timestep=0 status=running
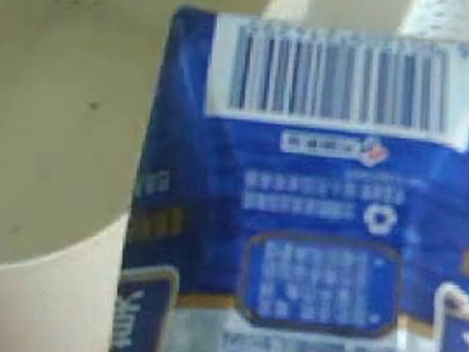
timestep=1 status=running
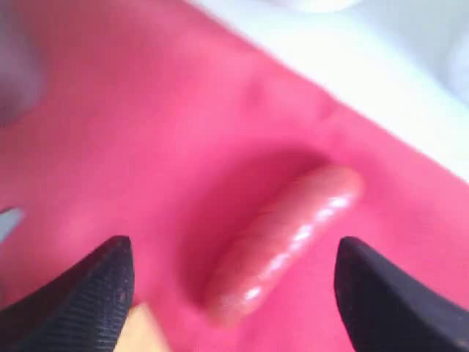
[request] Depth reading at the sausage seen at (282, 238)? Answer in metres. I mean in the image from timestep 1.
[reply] The depth is 0.163 m.
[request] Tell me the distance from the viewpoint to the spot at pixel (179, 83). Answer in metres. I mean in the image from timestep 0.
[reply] It's 0.102 m away.
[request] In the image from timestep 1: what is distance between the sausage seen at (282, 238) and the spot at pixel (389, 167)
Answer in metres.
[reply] About 0.073 m apart.
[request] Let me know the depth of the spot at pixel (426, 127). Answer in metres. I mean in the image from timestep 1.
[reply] Roughly 0.203 m.
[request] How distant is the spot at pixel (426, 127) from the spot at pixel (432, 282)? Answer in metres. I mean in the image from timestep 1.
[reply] I get 0.083 m.
